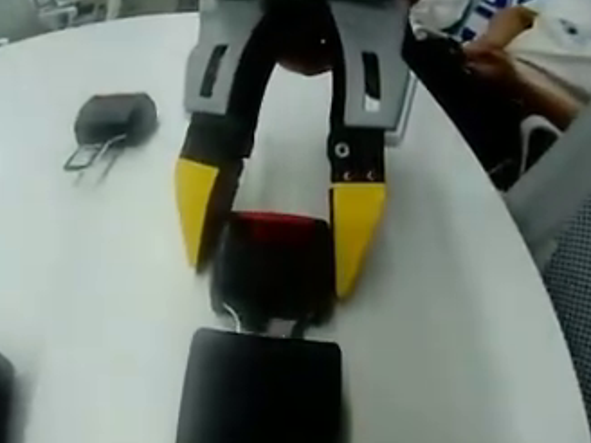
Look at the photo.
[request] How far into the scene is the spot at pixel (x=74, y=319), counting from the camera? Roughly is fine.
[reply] 0.14 meters
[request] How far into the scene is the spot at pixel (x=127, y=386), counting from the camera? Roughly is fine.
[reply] 0.13 meters
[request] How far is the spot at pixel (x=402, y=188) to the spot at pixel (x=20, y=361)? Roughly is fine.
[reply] 0.23 meters
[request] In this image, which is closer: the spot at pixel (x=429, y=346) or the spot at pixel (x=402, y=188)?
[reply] the spot at pixel (x=429, y=346)
